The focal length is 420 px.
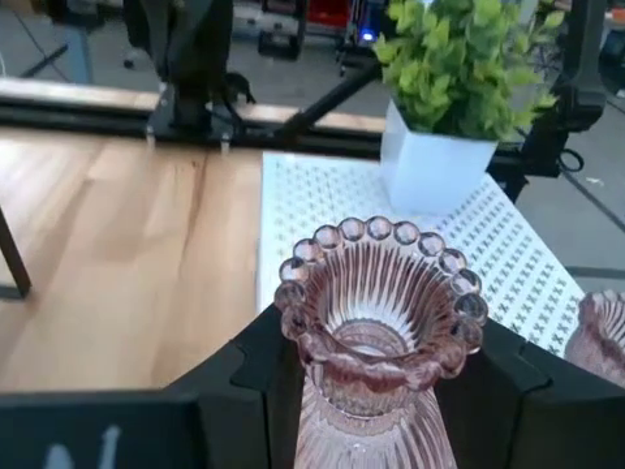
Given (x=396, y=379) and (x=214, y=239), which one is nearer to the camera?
(x=396, y=379)

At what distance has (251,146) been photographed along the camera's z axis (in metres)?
0.674

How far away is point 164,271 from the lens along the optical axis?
43.7 cm

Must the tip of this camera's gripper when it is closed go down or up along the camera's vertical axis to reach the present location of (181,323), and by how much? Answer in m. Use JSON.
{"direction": "down", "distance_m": 0.061}

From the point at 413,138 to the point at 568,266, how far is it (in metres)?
2.133

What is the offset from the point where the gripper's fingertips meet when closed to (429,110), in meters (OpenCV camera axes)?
(0.058, -0.098, 0.151)

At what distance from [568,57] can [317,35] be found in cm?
439.9

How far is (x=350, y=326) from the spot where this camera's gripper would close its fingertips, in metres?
0.008

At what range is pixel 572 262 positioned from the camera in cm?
206.3

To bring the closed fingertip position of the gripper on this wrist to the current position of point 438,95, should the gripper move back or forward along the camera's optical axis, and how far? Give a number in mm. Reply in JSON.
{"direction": "forward", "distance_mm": 142}

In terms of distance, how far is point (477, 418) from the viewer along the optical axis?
73 millimetres

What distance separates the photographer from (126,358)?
1.153 ft

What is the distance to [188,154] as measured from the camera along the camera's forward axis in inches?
24.89

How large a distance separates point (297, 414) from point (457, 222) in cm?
27.1

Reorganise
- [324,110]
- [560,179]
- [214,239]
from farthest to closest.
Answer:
[560,179] > [324,110] > [214,239]

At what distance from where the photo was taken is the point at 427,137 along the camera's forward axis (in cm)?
27.9

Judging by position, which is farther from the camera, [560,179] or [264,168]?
[560,179]

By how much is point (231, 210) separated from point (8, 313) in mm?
251

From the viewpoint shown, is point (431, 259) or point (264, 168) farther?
point (264, 168)

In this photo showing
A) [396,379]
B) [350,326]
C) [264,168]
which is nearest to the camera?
[396,379]

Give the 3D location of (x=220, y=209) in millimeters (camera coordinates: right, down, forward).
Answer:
(-115, -32, 536)

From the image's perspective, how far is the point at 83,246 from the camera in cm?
44.8

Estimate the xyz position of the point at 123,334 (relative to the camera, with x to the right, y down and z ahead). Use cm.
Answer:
(-16.4, 8.6, 37.0)

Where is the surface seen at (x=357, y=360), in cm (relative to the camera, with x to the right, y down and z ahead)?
(0.8, 2.2, 7.4)

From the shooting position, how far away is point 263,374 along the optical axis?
0.213 feet

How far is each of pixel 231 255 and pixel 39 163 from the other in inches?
12.03

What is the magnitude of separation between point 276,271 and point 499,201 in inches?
8.69
